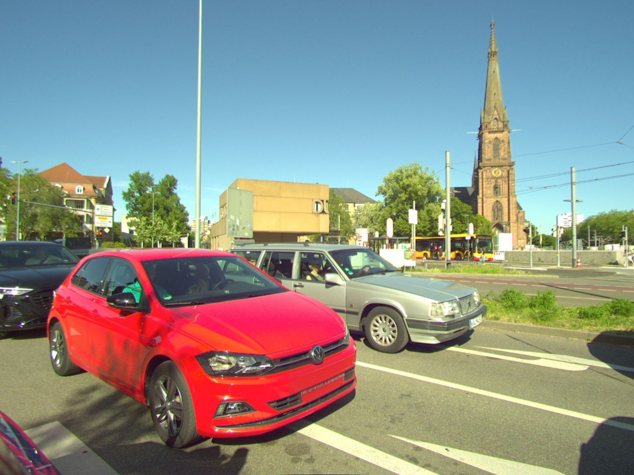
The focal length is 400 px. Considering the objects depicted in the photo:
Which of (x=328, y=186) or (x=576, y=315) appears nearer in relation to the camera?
(x=576, y=315)

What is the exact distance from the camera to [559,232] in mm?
30714

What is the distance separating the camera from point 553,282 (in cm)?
1630

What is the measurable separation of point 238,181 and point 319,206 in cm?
824

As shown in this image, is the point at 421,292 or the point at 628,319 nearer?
the point at 421,292

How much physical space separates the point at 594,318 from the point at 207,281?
22.6 ft

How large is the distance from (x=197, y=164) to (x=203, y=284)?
36.8ft

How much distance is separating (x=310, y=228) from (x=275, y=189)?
4869 mm

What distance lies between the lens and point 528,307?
8364 millimetres

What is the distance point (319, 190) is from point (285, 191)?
3528 millimetres

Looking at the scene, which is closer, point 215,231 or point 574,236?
point 574,236

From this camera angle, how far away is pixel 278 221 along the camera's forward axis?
123 feet

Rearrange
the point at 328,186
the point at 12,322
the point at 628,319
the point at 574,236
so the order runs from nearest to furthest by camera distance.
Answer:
1. the point at 12,322
2. the point at 628,319
3. the point at 574,236
4. the point at 328,186

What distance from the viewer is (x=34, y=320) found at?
639 centimetres

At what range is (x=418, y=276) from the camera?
19.6 ft

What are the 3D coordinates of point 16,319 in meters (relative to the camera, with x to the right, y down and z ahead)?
(-4.70, 1.25, 6.28)

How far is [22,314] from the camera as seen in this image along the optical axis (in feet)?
20.5

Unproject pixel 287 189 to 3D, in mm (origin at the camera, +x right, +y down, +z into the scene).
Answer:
(-2806, -4544, 37933)

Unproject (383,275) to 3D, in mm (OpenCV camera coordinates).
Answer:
(1000, 559, 5975)

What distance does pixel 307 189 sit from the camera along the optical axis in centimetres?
3861

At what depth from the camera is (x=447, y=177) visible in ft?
78.1

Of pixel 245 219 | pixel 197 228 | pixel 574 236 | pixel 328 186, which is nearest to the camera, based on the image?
pixel 245 219

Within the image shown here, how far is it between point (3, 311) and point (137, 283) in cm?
374
